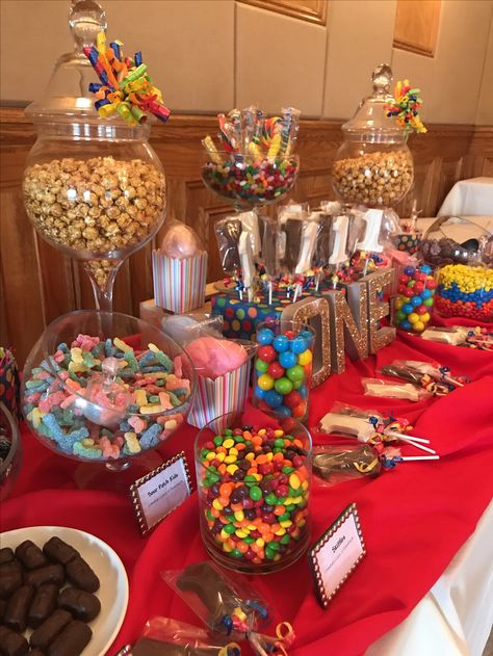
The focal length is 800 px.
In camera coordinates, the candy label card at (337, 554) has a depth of 3.1 ft.
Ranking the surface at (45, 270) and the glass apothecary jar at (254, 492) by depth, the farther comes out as the surface at (45, 270).
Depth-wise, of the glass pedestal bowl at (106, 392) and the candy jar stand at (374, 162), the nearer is the glass pedestal bowl.
